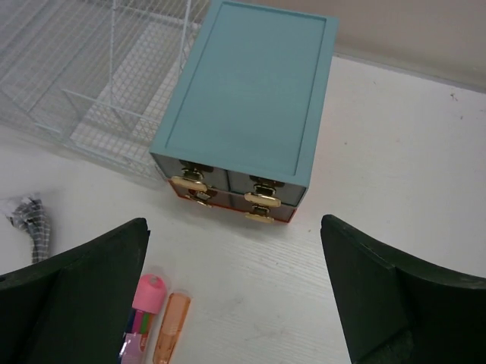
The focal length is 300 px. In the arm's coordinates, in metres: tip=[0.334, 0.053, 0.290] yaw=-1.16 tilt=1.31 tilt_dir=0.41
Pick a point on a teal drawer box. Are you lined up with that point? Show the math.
Teal drawer box: at (250, 98)
Spot straight below the gripper: (242, 285)
Gap right in the picture ≈ 0.013 m
Gap up in the picture ≈ 0.175 m
Picture right, in the arm's axes = (cos(yaw), sin(yaw)) = (cos(-1.16), sin(-1.16)) = (0.399, -0.917)
Picture up, in the arm's axes = (-sin(yaw), cos(yaw)) = (0.917, 0.399)
Move = gap right × picture right + gap up × picture up = 0.013 × (0.399, -0.917) + 0.175 × (0.917, 0.399) = (0.166, 0.058) m
Goal = tip + move = (0.334, 0.053) + (0.166, 0.058) = (0.500, 0.111) m
Length of the move = √(0.166² + 0.058²) = 0.176 m
Lined up (within 0.02 m)? 0.176 ≥ 0.02, so no
